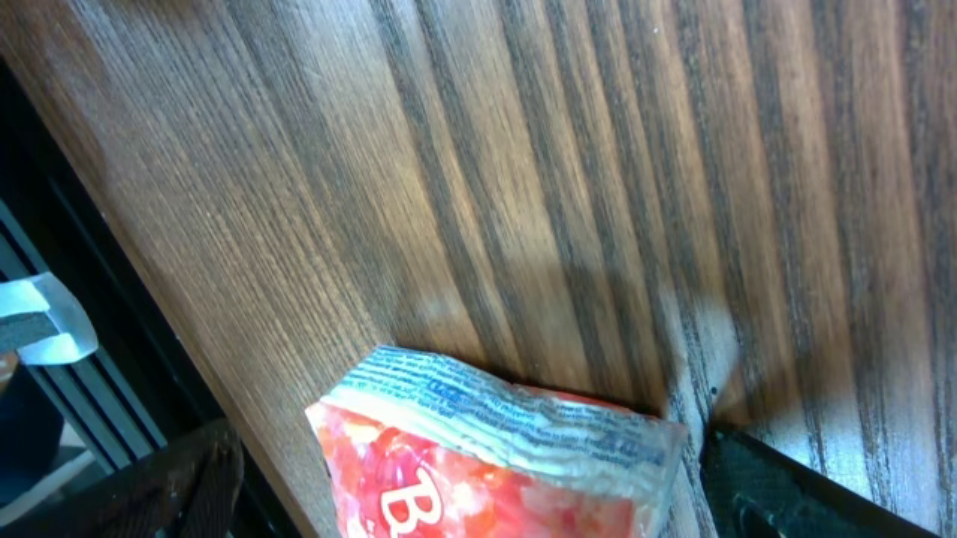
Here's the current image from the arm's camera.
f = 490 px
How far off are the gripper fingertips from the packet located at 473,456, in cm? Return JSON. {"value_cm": 1}
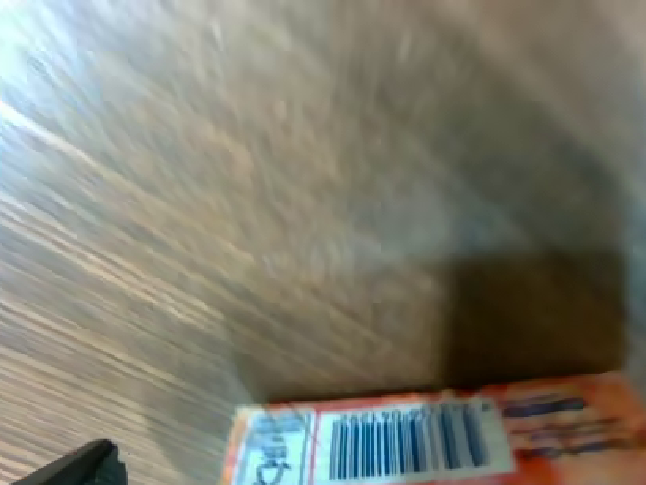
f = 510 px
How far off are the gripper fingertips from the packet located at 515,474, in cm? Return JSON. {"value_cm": 3}
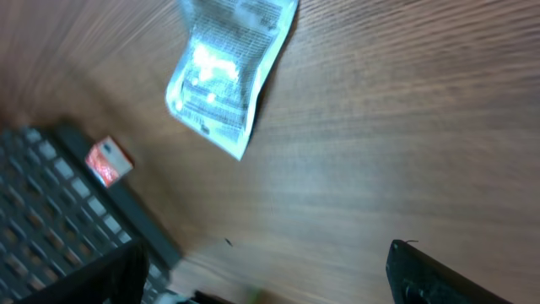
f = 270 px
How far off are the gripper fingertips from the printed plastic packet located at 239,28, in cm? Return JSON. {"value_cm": 13}
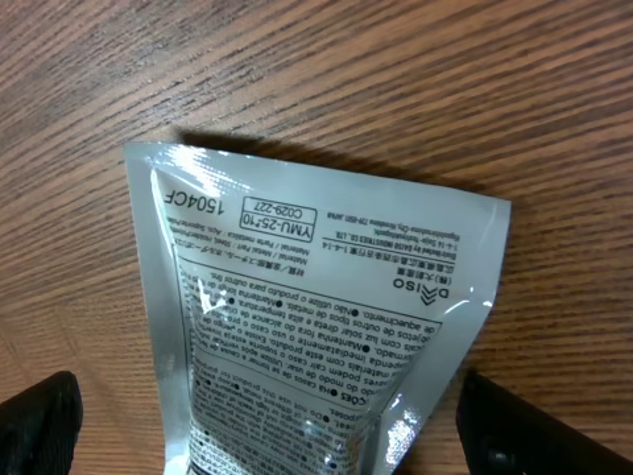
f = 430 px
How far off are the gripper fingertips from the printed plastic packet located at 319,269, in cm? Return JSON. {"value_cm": 3}
